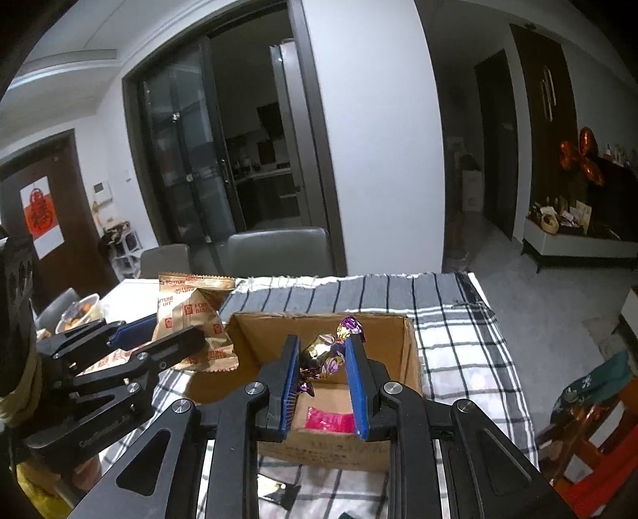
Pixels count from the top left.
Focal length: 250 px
* **nearest to cam (the spot at column 322, row 115|the spot at column 467, row 177):** the spot at column 322, row 115
* **range the spot at column 196, row 259 to the spot at column 469, row 178:** 3.32 m
* **the spot at column 469, row 178 depth (from camera):** 2.65 m
* **farther from viewpoint the spot at column 392, row 288 vs the spot at column 193, row 237:** the spot at column 193, row 237
* **straight-line distance the spot at column 322, row 115 to the spot at column 288, row 466:** 1.36 m
* **front-most of the spot at column 196, row 259, the spot at column 288, row 466:** the spot at column 288, row 466
